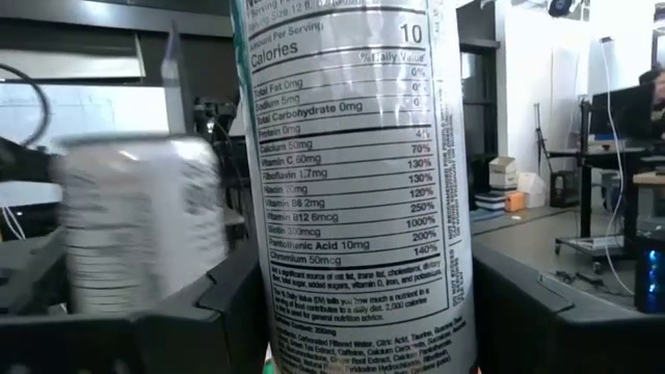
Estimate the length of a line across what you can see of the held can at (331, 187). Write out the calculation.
Actual size ≈ 4.5 cm
Opposite edges: (252, 193), (465, 179)
Apparent size = √((465 - 252)² + (193 - 179)²) = 213 px
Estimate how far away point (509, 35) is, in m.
4.56
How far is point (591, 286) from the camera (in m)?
2.46
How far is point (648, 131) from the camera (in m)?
2.49
